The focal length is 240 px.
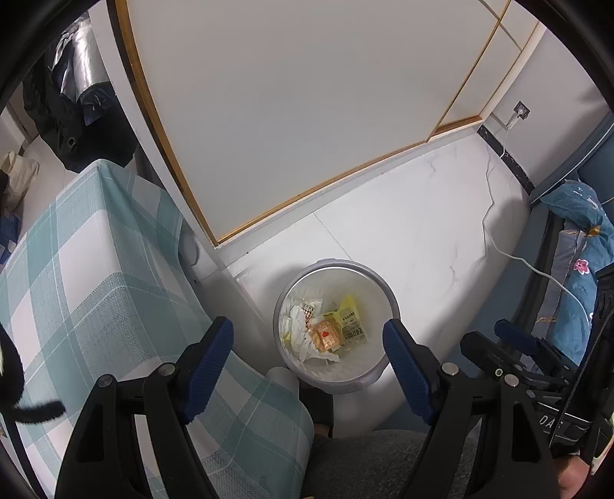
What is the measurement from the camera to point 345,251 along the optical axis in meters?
0.641

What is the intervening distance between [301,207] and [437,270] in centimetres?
45.6

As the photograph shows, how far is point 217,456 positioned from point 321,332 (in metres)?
0.410

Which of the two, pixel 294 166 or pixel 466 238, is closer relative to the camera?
pixel 294 166

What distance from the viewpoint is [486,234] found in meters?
0.736

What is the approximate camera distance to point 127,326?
129 mm

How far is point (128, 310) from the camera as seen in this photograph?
0.134 m

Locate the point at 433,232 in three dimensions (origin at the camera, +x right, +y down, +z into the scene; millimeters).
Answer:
(422, -99, 700)

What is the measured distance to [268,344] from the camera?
541 mm

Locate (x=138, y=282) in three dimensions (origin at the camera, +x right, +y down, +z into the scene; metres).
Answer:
(-0.140, 0.017, 0.161)

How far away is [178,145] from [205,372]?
0.249m

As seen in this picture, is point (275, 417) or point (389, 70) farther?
point (389, 70)

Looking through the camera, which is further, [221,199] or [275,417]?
[221,199]

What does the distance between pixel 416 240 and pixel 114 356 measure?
0.755 m

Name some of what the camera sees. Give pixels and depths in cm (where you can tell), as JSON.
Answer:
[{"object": "orange snack wrapper", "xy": [326, 336], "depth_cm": 50.2}, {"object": "blue floral quilt", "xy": [583, 230]}, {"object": "white cable", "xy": [519, 259]}, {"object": "round grey trash bin", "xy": [378, 374], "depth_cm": 32.2}, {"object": "teal checked cloth", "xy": [96, 276]}, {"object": "yellow packet", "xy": [351, 324], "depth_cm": 47.0}]

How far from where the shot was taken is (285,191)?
476 millimetres

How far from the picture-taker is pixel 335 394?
0.994ft

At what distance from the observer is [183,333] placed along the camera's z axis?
199mm
